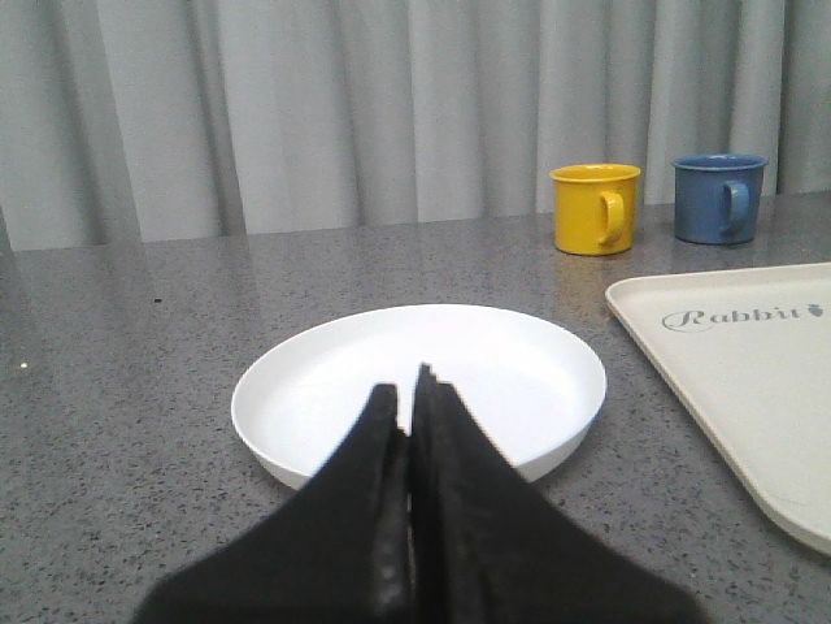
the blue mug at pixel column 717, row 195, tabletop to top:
0.07 meters
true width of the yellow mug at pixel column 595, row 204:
0.07 meters
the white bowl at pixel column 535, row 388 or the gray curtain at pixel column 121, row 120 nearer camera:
the white bowl
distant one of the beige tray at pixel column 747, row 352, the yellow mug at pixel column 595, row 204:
the yellow mug
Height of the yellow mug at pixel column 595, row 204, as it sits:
0.07 meters
